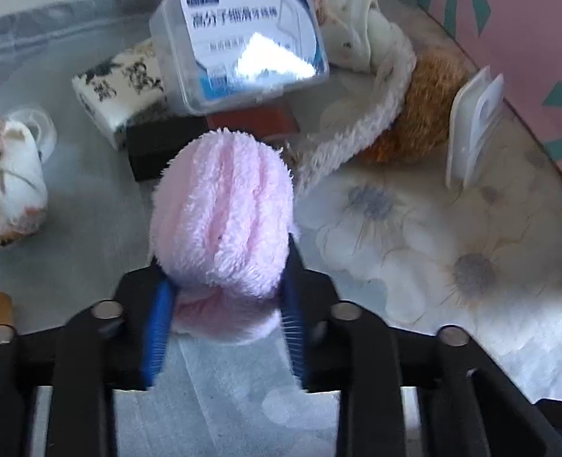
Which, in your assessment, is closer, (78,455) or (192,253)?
(78,455)

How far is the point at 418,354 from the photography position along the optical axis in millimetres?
77

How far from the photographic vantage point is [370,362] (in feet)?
0.223

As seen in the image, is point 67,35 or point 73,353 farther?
point 67,35

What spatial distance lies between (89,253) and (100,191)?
0.037 m

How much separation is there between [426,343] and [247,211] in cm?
5.7

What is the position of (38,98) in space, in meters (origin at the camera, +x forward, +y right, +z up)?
(0.199, -0.167, 0.086)

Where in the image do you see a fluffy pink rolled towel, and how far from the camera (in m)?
(224, 215), 0.092 m

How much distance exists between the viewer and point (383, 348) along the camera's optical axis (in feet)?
0.236

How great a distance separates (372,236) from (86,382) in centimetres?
16.5

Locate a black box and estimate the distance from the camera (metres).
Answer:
(162, 146), 0.172 metres

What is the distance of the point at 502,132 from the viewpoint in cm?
26.5

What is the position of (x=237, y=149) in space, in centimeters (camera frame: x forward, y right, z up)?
(9.9, -1.2, 2.2)

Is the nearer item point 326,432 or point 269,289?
point 269,289

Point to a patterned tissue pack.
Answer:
(123, 87)

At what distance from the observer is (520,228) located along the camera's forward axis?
0.223m

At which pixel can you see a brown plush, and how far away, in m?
(423, 120), 0.183 m

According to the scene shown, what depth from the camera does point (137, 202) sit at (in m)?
0.186

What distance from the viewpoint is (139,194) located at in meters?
0.188

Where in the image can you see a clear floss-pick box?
(245, 48)

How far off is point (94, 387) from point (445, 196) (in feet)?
0.728

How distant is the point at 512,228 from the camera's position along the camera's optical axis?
8.73 inches
